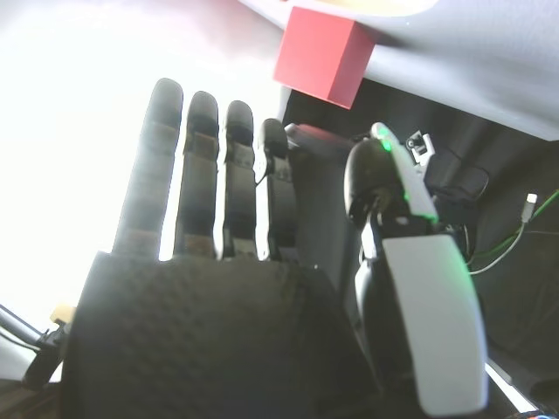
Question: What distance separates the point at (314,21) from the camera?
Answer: Around 45.6 centimeters.

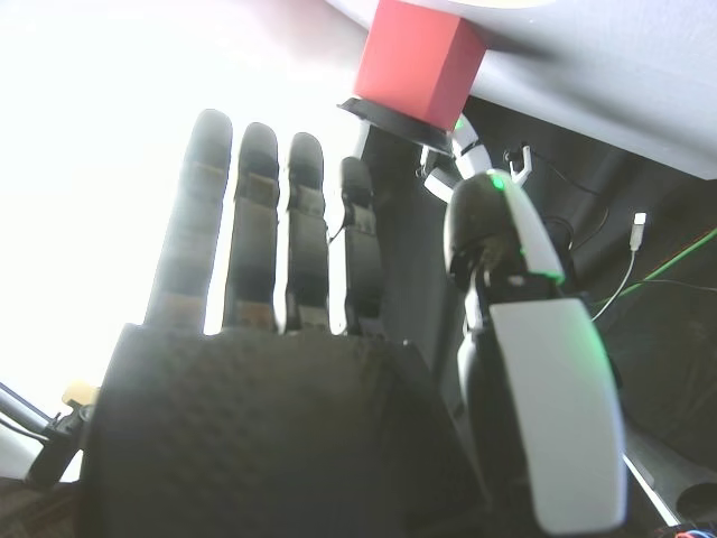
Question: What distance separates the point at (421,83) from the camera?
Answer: Around 45.4 centimeters.

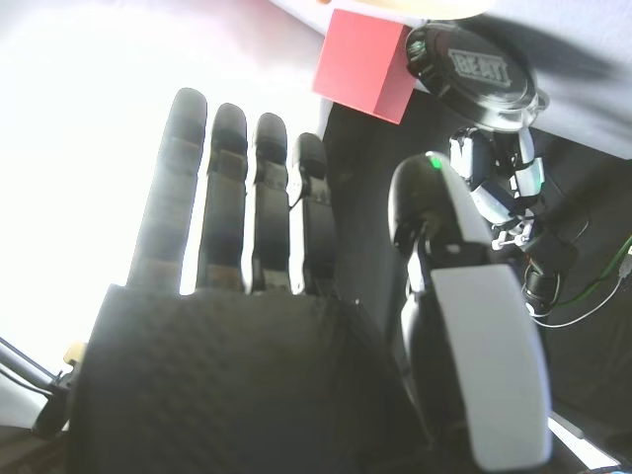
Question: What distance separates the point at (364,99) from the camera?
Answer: Around 47.0 centimeters.

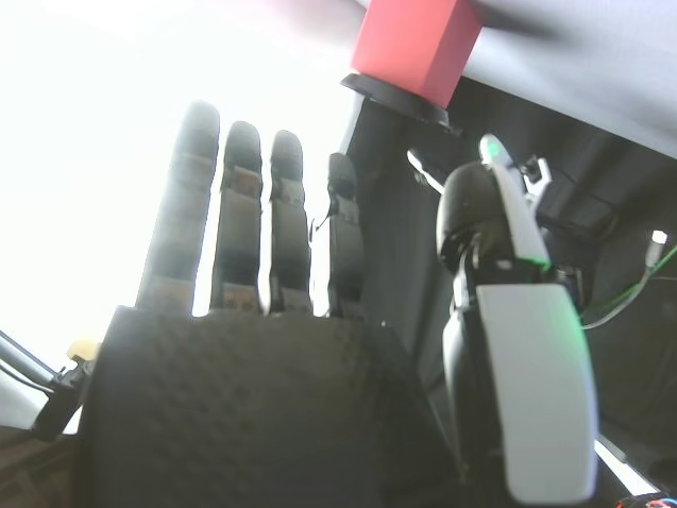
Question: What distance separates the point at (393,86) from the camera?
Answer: Around 44.3 centimeters.

